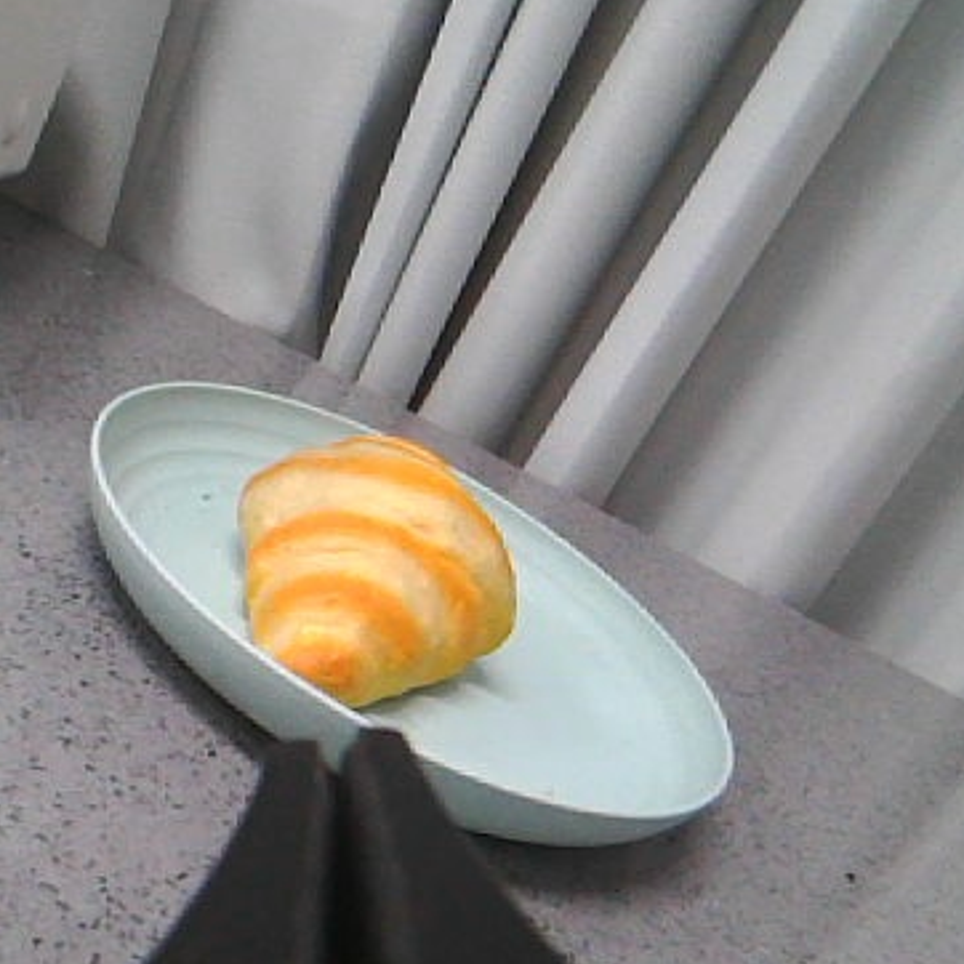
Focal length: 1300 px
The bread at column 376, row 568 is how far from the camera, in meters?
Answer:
The camera is 0.338 m from the bread at column 376, row 568.
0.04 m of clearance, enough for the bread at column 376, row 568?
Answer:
No.
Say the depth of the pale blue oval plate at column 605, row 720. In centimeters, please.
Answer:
Its depth is about 40.6 cm.
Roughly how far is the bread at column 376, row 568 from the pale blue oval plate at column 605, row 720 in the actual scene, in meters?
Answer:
The distance is about 0.112 m.
